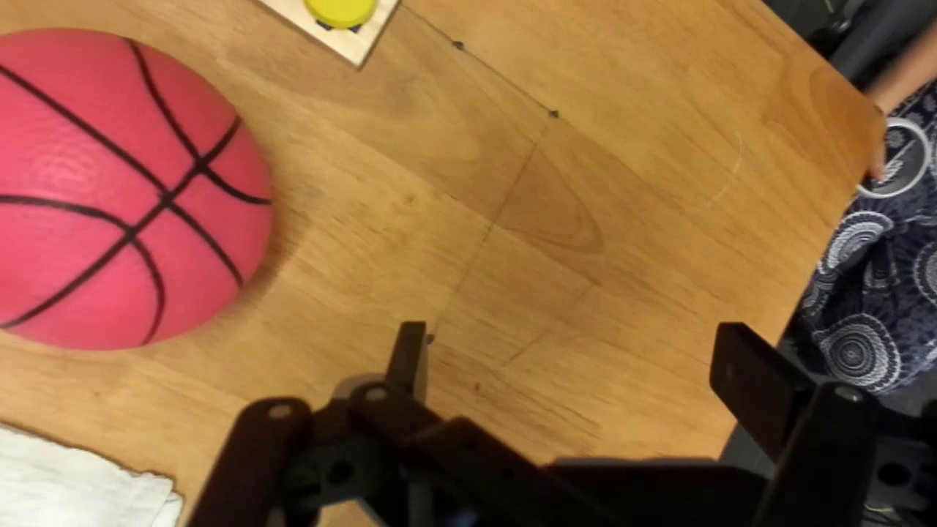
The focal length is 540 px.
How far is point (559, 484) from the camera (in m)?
0.080
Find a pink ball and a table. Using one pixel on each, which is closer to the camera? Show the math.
Pink ball: at (134, 189), depth ~ 16.6 cm
Table: at (505, 271), depth ~ 32.4 cm
Comparison: 16.6 < 32.4
Closer to the camera: pink ball
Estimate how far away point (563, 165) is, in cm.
32.7
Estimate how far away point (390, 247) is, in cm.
30.3
